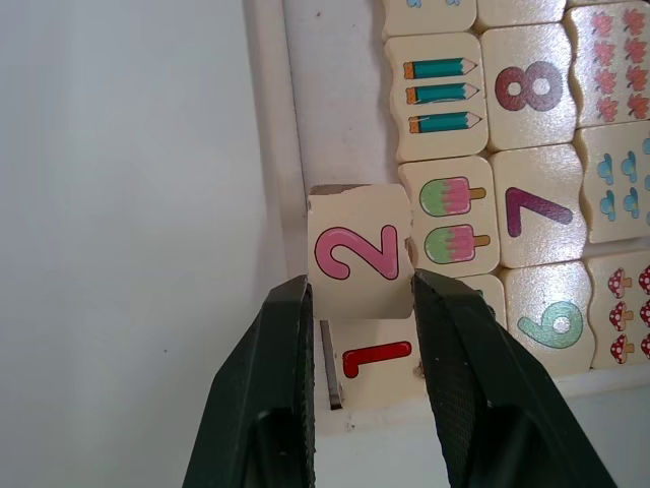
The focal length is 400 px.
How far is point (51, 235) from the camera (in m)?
0.11
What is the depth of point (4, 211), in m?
0.11
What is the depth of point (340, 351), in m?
0.12
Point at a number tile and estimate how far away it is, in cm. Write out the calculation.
Position in the image: (531, 106)
Opposite edges: (524, 27), (533, 145)
Span in the image = sqrt((533 - 524)^2 + (145 - 27)^2) = 118 px
Physical span: about 3.4 cm
Depth = focal length * physical span / span in the image = 400 * 3.4 / 118 = 11.5 cm
